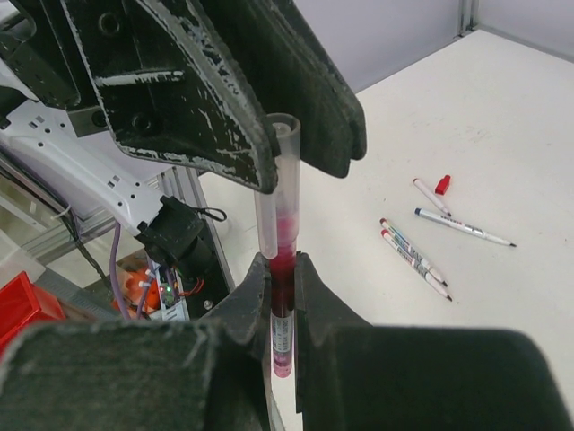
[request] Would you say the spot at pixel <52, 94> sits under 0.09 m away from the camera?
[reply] No.
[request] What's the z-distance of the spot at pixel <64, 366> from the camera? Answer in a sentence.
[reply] That's 0.032 m.
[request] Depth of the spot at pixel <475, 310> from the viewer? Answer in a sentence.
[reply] It's roughly 0.413 m from the lens.
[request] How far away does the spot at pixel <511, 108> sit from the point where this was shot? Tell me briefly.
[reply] 0.596 m.
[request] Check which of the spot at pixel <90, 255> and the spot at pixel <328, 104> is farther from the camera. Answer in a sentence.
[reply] The spot at pixel <90, 255> is more distant.
